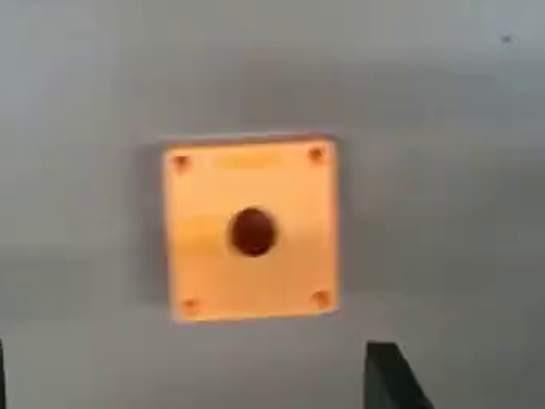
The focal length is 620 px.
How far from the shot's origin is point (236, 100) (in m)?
0.28

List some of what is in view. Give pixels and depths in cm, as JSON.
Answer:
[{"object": "orange button box", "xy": [250, 231], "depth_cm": 26.7}]

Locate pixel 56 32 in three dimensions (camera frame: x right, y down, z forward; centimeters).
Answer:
(-9.7, -7.8, 26.3)

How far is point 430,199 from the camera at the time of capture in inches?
11.83

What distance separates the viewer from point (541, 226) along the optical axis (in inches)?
12.19

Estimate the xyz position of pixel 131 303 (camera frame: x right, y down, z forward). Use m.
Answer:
(-0.068, 0.047, 0.295)

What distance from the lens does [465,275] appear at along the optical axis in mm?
311

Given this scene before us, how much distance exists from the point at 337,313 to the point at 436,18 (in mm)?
148

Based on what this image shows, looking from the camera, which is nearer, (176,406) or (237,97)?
(237,97)

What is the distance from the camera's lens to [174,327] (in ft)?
0.98

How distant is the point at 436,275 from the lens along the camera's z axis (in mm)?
309

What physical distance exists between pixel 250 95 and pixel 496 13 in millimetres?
120

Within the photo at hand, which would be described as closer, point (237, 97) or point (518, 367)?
point (237, 97)

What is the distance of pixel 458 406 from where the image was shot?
0.33 metres

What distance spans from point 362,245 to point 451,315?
5.8 centimetres

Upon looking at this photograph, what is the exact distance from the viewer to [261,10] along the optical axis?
0.27 metres

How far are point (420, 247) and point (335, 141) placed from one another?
2.64 inches

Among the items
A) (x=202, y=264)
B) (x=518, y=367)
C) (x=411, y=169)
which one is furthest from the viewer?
(x=518, y=367)
